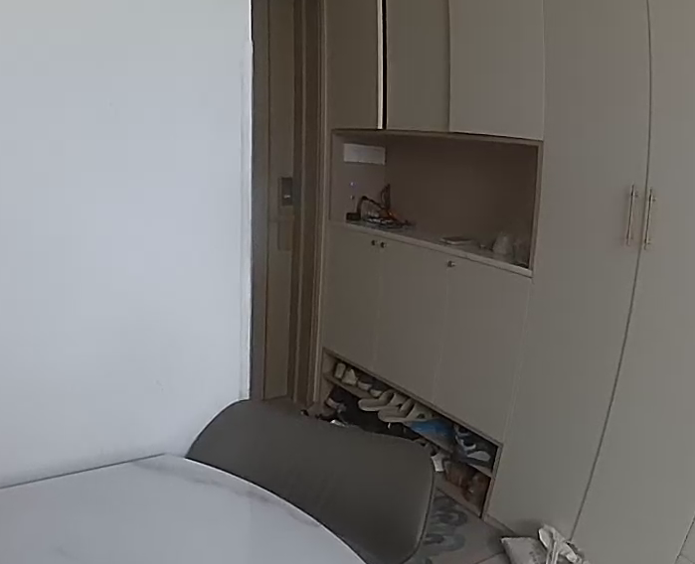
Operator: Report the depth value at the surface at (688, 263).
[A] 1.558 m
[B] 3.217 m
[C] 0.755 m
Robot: A
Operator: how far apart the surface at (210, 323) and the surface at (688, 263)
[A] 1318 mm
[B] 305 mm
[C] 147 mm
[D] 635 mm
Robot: A
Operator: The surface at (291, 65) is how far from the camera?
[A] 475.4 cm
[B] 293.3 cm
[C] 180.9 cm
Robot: B
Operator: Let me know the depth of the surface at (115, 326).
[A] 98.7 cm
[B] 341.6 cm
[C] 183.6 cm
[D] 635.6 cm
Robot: A
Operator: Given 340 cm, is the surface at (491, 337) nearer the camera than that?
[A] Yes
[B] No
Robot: A
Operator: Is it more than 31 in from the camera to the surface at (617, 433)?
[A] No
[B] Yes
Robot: B
